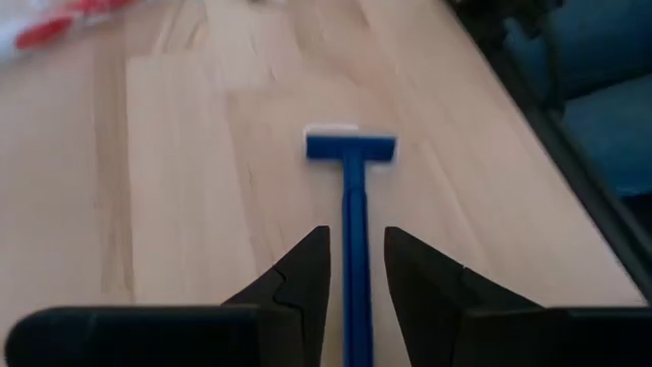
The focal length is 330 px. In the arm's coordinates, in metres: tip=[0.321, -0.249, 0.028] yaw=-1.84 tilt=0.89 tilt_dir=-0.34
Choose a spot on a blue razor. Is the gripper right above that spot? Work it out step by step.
Blue razor: pixel (351, 173)
Spot straight below the gripper: (353, 258)
Offset right in the picture ≈ 0.000 m
Offset up in the picture ≈ 0.036 m
Picture right, in the arm's axes = (cos(yaw), sin(yaw)) = (cos(-1.84), sin(-1.84)) = (-0.266, -0.964)
Picture up, in the arm's axes = (-sin(yaw), cos(yaw)) = (0.964, -0.266)
Move = offset right × picture right + offset up × picture up = 0.000 × (-0.266, -0.964) + 0.036 × (0.964, -0.266) = (0.035, -0.010) m
Goal = tip + move = (0.321, -0.249) + (0.035, -0.010) = (0.356, -0.259) m
Distance to move = √(0.035² + (-0.010)²) = 0.036 m
Lined up (within 0.02 m)? 0.036 ≥ 0.02, so no
